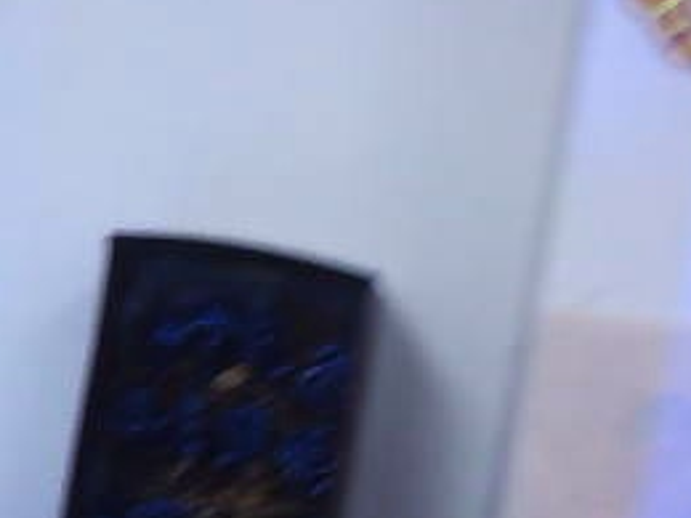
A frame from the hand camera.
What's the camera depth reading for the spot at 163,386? 96.0cm.
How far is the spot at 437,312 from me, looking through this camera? 100.5cm.
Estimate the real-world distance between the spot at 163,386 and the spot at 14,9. 35.5cm.
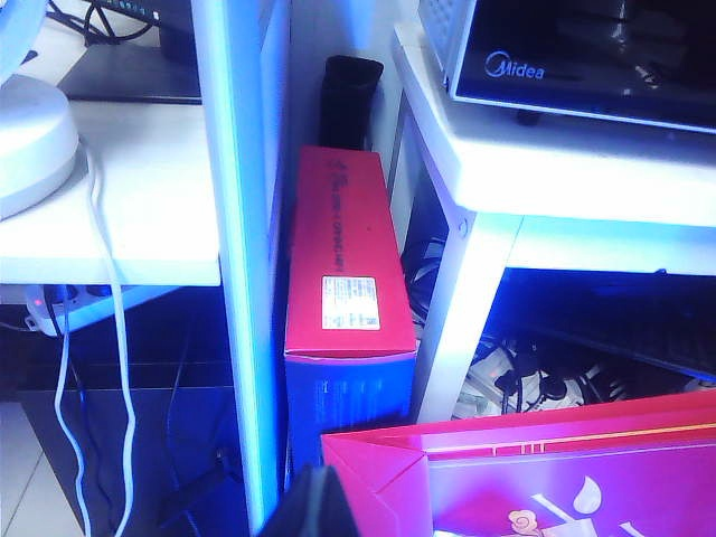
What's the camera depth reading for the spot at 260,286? 37.2cm.
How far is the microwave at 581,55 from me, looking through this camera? 35.1cm.
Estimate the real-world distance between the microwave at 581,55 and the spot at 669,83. 7.0cm.
